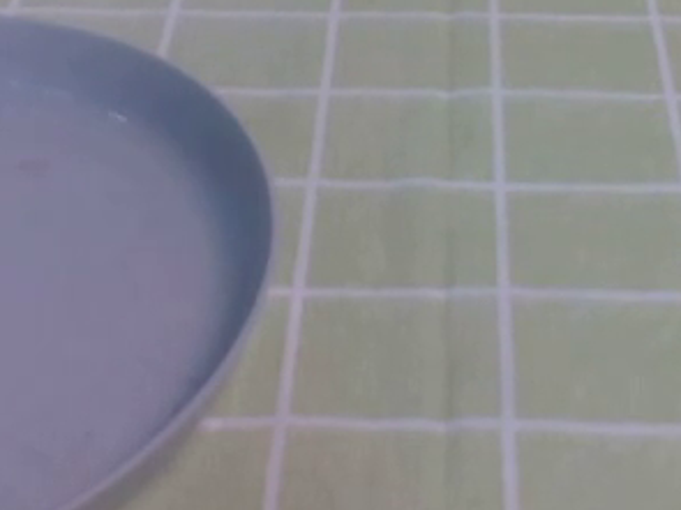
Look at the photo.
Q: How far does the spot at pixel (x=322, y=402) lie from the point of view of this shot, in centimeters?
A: Approx. 31.5 cm.
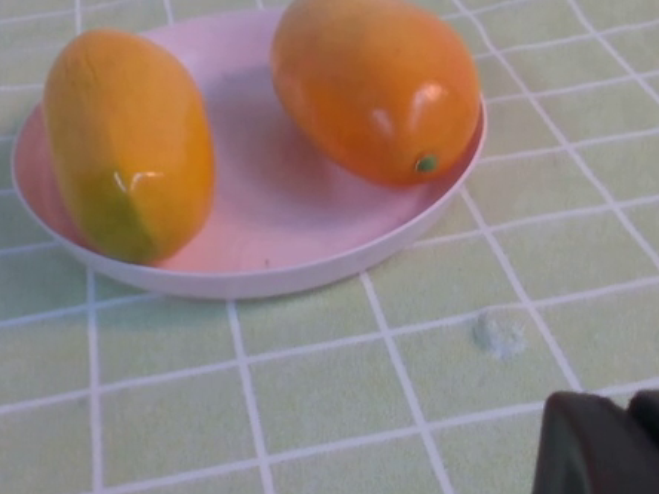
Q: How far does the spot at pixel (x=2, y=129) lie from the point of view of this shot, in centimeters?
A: Approx. 42.4 cm.
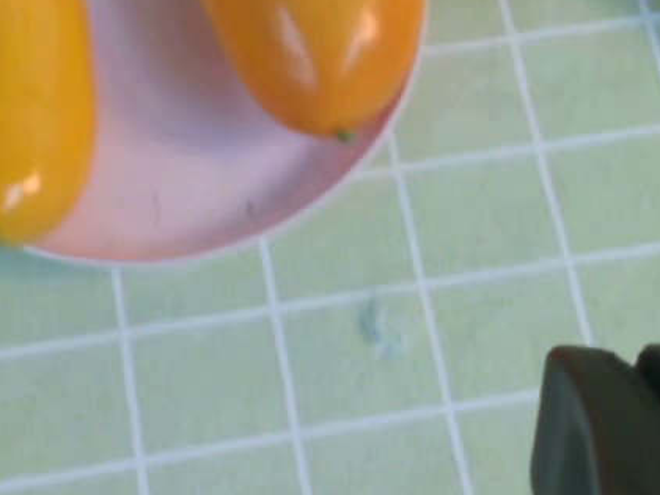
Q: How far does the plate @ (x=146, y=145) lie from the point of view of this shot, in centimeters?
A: Approx. 32.4 cm.
